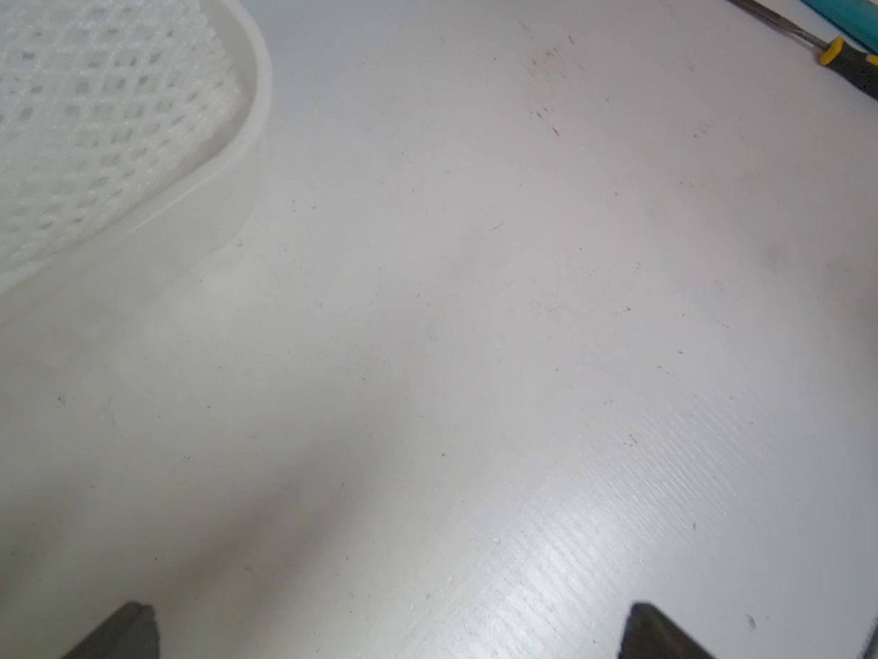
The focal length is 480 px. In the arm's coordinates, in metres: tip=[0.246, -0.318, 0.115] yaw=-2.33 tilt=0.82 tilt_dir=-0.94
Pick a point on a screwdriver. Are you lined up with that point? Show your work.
Screwdriver: pixel (860, 68)
Spot straight below the gripper: (343, 581)
Gap right in the image ~ 0.328 m
Gap up in the image ~ 0.284 m
Image right, in the arm's axes = (cos(yaw), sin(yaw)) = (cos(-2.33), sin(-2.33)) = (-0.688, -0.725)
Image up, in the arm's axes = (-sin(yaw), cos(yaw)) = (0.725, -0.688)
Move = gap right * image right + gap up * image up = 0.328 * (-0.688, -0.725) + 0.284 * (0.725, -0.688) = (-0.020, -0.433) m
New position = tip + move = (0.246, -0.318) + (-0.020, -0.433) = (0.226, -0.751) m
Length of the move = sqrt((-0.020)**2 + (-0.433)**2) = 0.433 m
Lined up (within 0.02 m)? 0.433 >= 0.02, so no
